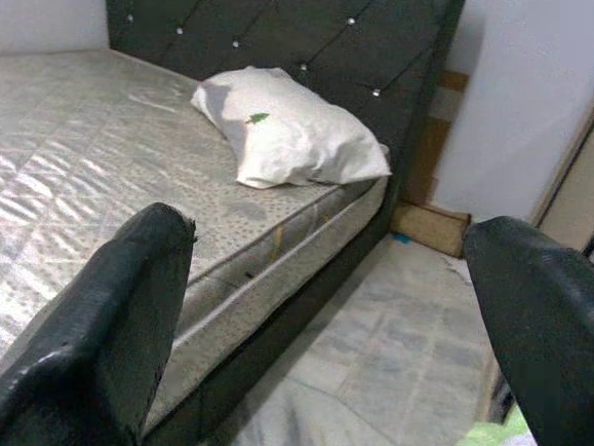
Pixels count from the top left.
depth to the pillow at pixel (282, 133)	931 mm
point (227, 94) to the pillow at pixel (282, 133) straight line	284 mm
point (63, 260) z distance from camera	621 mm
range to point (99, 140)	1002 mm
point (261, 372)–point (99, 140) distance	667 mm
